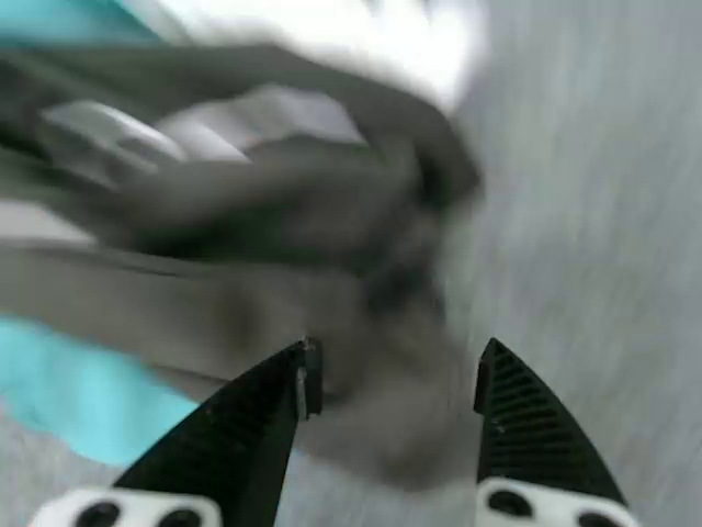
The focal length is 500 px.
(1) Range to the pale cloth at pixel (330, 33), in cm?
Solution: The pale cloth at pixel (330, 33) sits about 22.1 centimeters away.
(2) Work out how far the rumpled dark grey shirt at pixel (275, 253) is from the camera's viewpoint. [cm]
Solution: About 22.0 centimeters.
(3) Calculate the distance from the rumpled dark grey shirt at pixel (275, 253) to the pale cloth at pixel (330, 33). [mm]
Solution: Around 100 millimeters, point to point.
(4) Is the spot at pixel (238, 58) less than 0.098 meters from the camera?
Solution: No.
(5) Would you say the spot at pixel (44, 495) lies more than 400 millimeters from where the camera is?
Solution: No.
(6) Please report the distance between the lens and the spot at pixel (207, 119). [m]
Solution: Around 0.214 meters.
